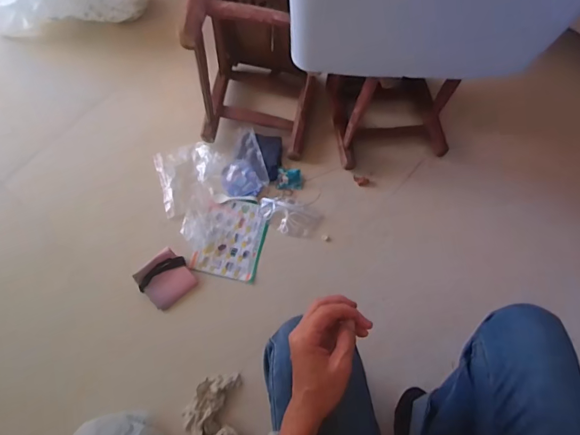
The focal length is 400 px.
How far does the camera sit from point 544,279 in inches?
40.29

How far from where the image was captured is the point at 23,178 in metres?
1.011

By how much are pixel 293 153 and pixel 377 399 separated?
61.4 cm

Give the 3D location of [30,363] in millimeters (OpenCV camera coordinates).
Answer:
(-619, 349, 954)

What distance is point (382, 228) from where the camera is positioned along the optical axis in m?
1.018

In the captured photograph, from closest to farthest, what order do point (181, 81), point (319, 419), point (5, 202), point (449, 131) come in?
point (319, 419)
point (5, 202)
point (449, 131)
point (181, 81)

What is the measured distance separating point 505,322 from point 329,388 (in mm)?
367

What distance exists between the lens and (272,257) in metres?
0.993

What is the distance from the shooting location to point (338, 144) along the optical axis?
107.8 centimetres

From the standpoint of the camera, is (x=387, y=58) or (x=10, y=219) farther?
(x=10, y=219)

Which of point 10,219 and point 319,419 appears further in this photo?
point 10,219

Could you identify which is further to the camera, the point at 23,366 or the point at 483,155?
the point at 483,155

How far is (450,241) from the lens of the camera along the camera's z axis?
1040 mm

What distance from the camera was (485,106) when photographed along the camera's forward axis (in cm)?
111.0

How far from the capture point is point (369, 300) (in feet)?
3.100

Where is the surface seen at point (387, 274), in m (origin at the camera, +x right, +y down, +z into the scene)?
(0.236, 0.139, 0.969)

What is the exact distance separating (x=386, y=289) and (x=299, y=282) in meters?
0.207

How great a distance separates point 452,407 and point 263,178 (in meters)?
0.650

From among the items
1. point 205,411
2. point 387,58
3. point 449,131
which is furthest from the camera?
point 449,131

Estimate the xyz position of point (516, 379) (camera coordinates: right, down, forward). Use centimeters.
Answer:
(33.1, 23.6, 58.5)

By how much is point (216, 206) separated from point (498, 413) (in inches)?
29.04

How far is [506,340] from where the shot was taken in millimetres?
618

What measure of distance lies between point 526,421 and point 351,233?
0.537 meters
